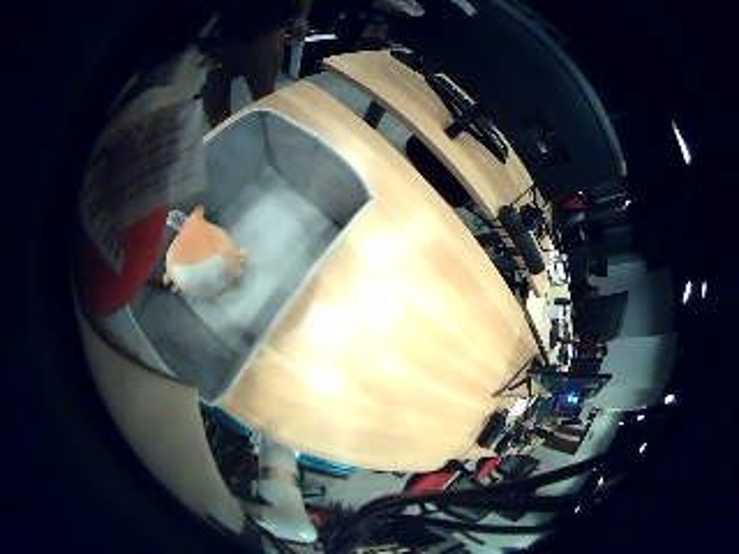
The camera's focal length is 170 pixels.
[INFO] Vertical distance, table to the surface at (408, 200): 0.0 cm
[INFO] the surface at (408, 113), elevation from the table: 6.7 cm
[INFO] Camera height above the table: 34.3 cm
